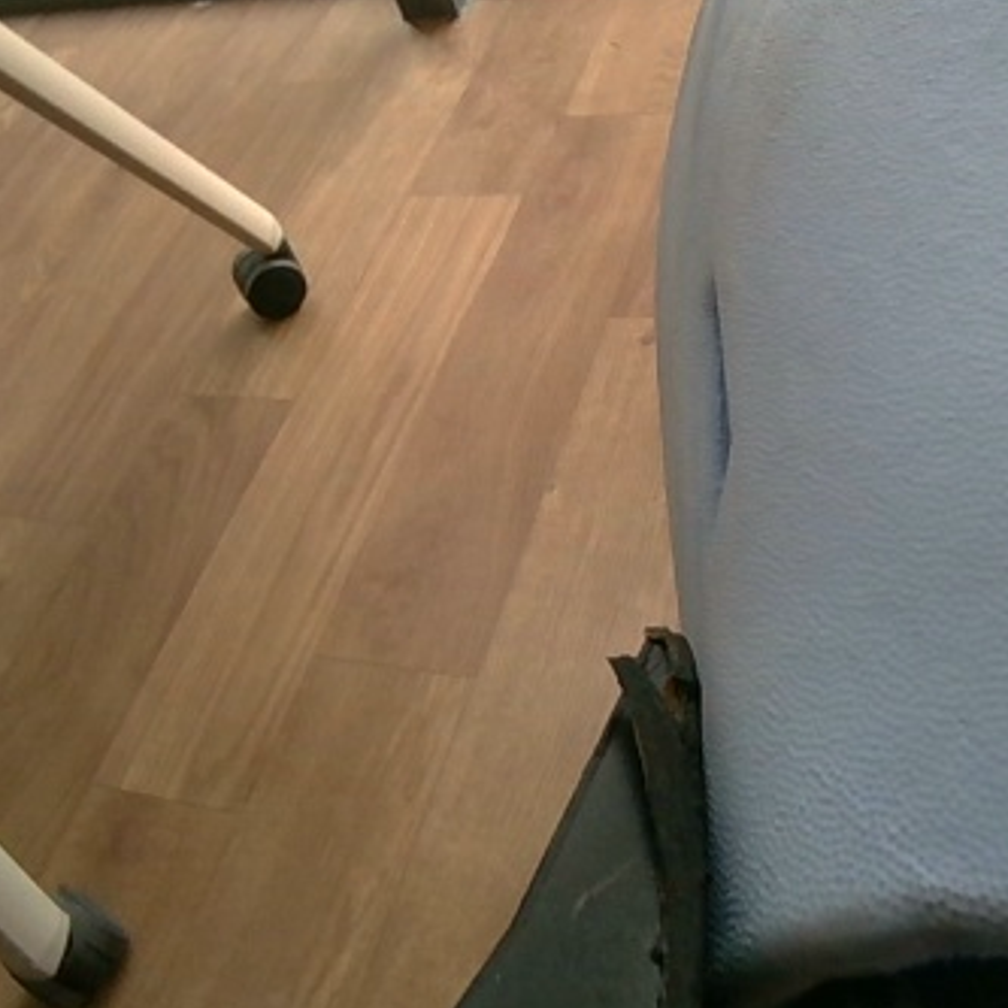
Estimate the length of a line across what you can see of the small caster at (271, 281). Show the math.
Real size ≈ 5.6 cm
Opposite edges: (257, 252), (289, 317)
Size in the image = √((289 - 257)² + (317 - 252)²) = 72 px
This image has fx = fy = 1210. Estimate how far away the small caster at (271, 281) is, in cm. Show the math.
Depth = focal length × real size / size in the image = 1210 × 5.6 / 72 = 94.1 cm
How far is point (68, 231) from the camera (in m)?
1.146
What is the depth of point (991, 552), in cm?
6.4
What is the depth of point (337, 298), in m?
0.959
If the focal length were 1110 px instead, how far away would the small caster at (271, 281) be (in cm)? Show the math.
Depth = focal length × real size / size in the image = 1110 × 5.6 / 72 = 86.3 cm
